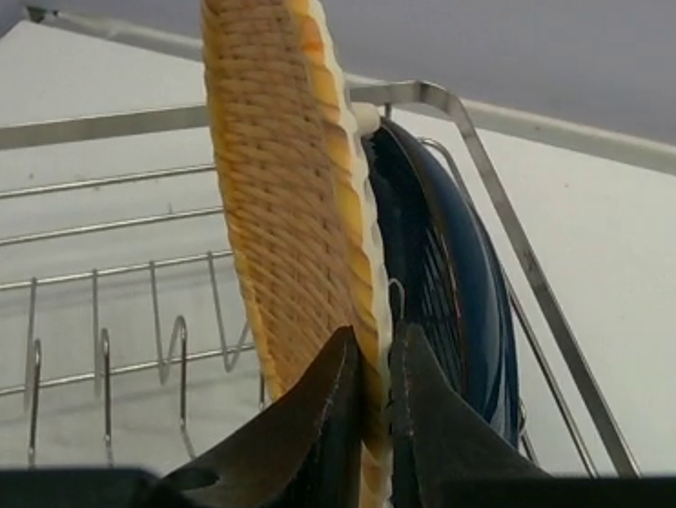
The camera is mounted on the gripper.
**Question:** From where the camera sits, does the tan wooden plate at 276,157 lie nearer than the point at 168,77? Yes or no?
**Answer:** Yes

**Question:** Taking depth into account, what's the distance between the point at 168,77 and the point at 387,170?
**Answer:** About 32.7 cm apart.

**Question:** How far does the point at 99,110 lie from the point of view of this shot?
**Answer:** About 49.6 cm.

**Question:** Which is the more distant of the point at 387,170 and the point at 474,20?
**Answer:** I'd go with the point at 474,20.

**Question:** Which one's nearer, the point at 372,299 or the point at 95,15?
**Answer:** The point at 372,299 is in front.

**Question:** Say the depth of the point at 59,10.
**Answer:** It's roughly 58.6 cm from the lens.

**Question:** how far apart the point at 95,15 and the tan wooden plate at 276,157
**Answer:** The distance is about 45.2 cm.

